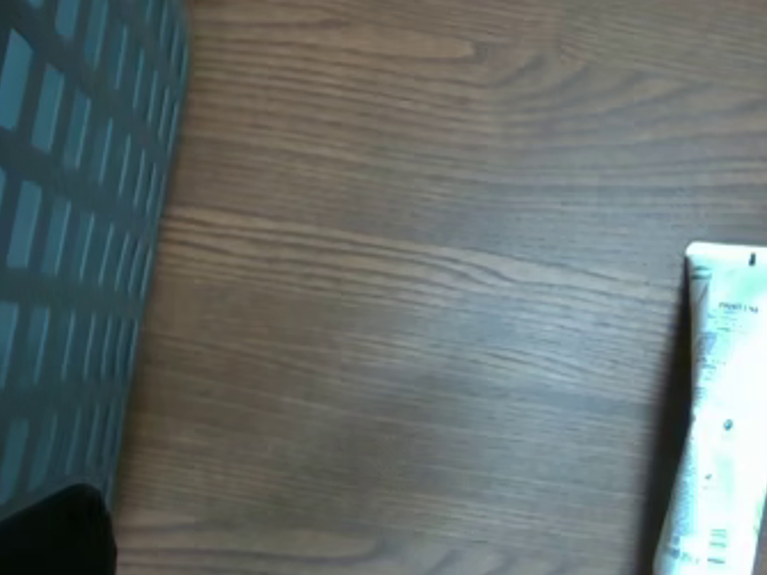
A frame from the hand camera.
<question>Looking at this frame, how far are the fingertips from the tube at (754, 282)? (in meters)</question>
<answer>0.334</answer>
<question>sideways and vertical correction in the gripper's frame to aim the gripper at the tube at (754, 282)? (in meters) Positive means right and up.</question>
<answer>0.140, -0.111</answer>
